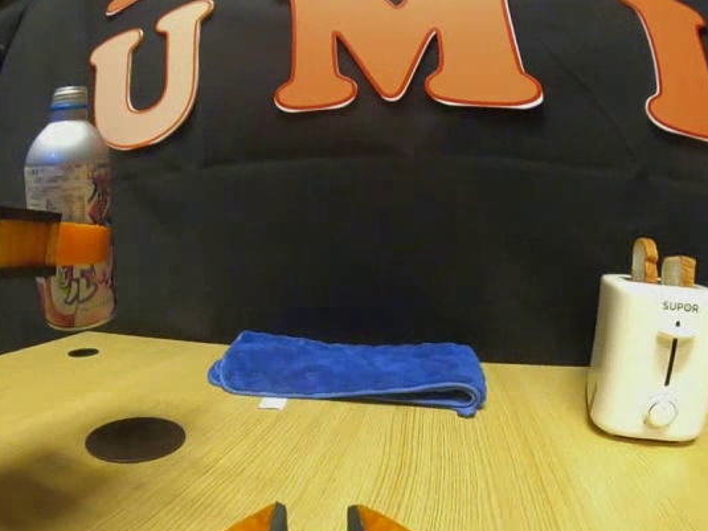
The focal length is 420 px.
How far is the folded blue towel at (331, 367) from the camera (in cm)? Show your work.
Physical size: about 32.4 cm
Edges: (221, 357), (485, 382)
Size in pixels = sqrt((485 - 221)^2 + (382 - 357)^2) = 265 px
Depth = focal length * physical size / size in pixels = 420 * 32.4 / 265 = 51.4 cm
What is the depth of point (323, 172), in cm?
52.8
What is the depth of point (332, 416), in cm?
42.3
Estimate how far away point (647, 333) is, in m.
0.279
